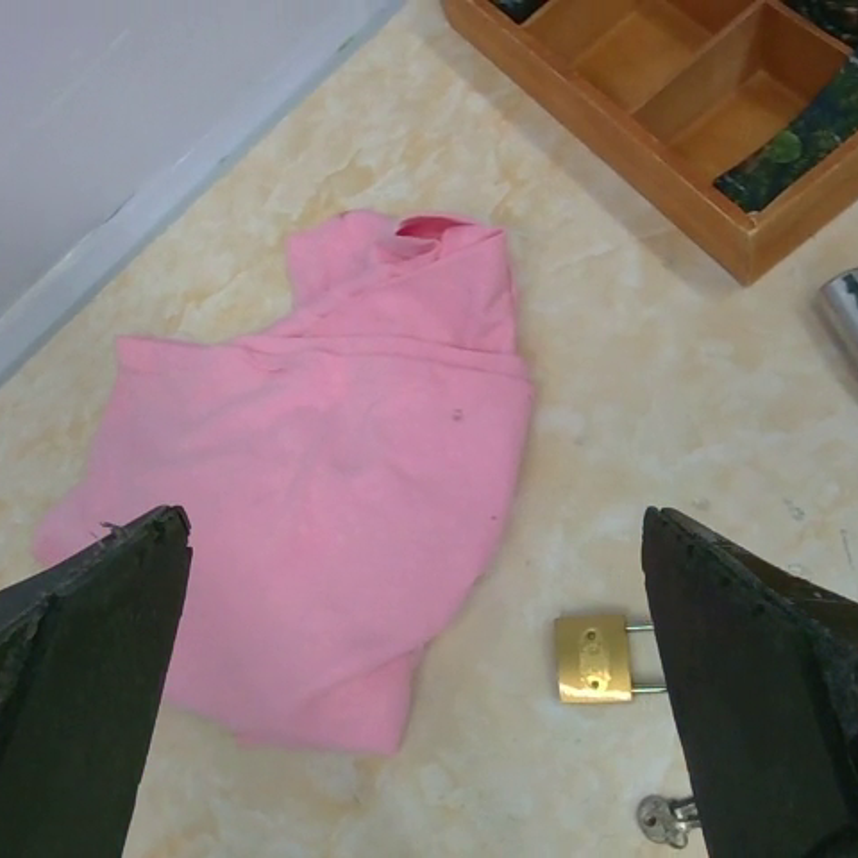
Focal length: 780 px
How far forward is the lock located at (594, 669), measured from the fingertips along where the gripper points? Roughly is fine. approximately 2 inches
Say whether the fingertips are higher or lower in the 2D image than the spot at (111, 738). higher
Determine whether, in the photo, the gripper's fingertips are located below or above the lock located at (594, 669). above
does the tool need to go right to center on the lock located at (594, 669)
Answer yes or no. yes
